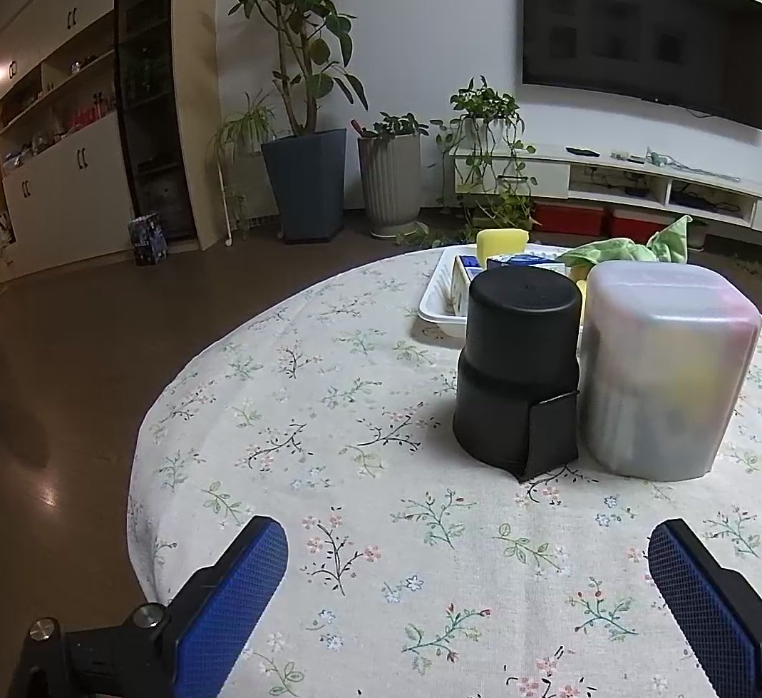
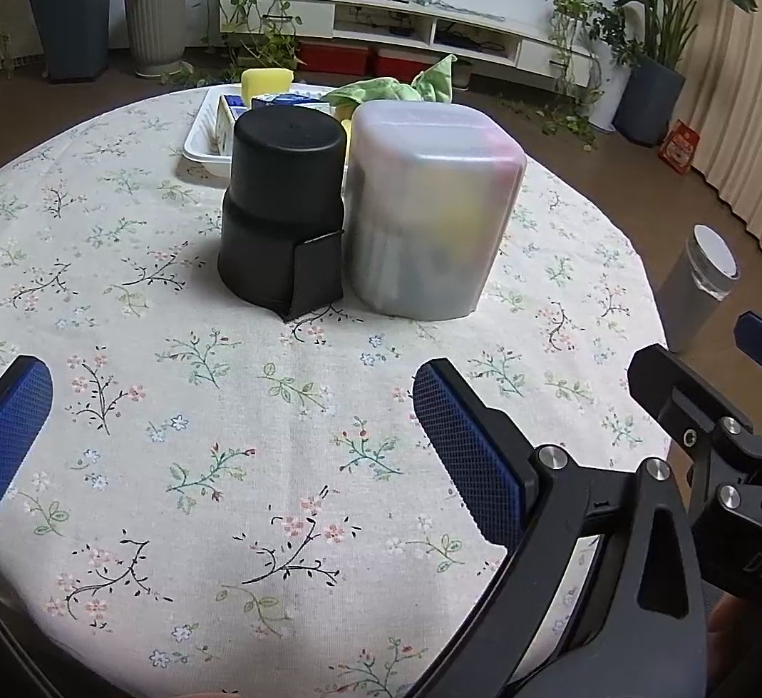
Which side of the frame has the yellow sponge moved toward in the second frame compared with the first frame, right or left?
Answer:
left
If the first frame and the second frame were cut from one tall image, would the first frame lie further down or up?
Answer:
up
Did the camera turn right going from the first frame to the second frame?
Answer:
yes
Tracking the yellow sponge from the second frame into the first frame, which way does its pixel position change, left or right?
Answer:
right
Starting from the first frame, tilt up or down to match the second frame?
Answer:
down
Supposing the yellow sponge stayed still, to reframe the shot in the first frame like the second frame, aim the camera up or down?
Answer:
down
